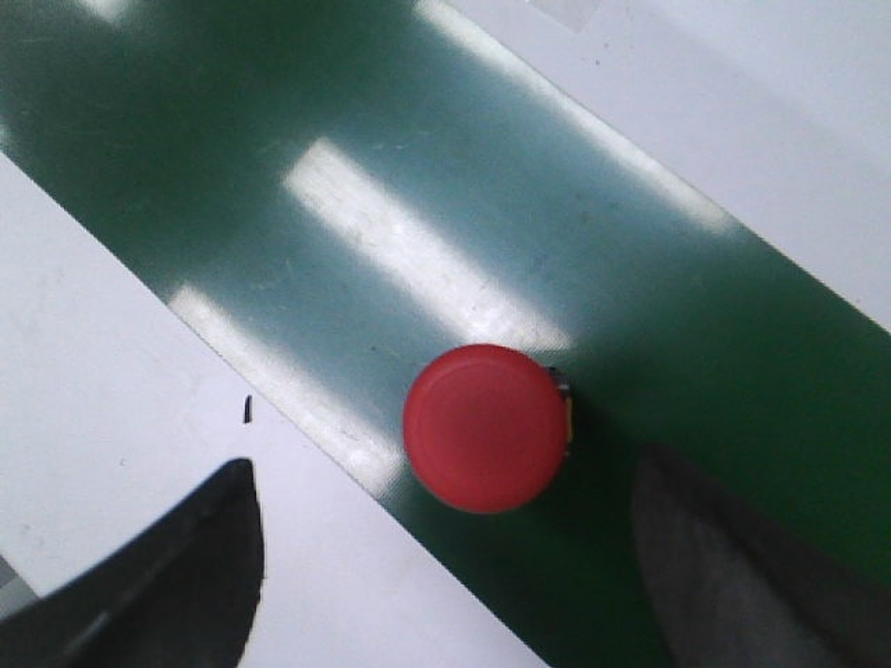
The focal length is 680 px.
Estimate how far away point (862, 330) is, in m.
0.193
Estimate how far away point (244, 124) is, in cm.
23.0
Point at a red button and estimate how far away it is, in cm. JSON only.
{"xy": [483, 420], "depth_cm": 13.4}
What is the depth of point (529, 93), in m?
0.214
